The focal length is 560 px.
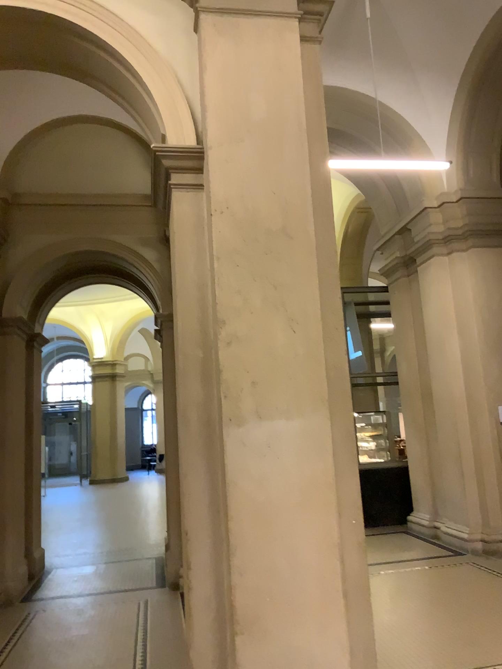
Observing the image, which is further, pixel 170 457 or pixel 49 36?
pixel 49 36

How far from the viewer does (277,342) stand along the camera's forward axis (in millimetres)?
2742

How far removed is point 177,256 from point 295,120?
97 centimetres

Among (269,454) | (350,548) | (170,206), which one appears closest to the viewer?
(269,454)

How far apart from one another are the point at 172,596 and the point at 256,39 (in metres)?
3.24

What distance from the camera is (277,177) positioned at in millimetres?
2912

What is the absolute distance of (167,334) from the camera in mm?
2945

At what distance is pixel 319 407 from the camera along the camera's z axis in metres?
2.73

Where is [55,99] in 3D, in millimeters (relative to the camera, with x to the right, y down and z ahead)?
(-1231, -1440, 3520)

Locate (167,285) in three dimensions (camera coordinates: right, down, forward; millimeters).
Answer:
(-439, -226, 2967)

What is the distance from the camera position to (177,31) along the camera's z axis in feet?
10.2

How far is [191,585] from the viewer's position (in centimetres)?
271

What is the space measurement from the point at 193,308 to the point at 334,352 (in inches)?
30.5

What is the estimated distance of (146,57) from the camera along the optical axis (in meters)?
3.05

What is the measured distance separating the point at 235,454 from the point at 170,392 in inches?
20.1

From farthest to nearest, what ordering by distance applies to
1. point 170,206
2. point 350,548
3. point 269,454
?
point 170,206
point 350,548
point 269,454

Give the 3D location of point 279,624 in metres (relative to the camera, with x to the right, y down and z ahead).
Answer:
(0.13, 1.32, 2.48)

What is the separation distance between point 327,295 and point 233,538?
4.19 ft

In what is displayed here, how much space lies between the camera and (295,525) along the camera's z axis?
8.48 ft

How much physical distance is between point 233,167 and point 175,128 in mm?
432

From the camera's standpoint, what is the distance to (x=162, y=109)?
9.95 feet

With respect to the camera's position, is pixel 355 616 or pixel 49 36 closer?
pixel 355 616
